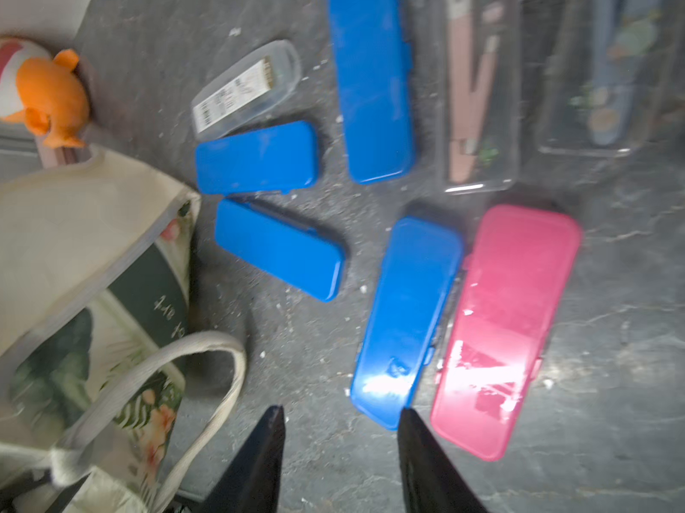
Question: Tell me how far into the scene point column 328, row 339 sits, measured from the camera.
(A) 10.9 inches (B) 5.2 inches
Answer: A

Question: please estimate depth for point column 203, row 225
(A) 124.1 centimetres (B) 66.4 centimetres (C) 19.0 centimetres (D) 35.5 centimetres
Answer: D

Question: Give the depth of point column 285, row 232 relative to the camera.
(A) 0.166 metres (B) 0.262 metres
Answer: B

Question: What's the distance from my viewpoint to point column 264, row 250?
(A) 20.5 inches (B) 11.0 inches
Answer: B

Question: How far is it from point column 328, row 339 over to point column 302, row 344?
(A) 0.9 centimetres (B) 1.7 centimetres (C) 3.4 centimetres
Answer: C

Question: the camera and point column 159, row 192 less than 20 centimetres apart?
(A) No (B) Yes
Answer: A

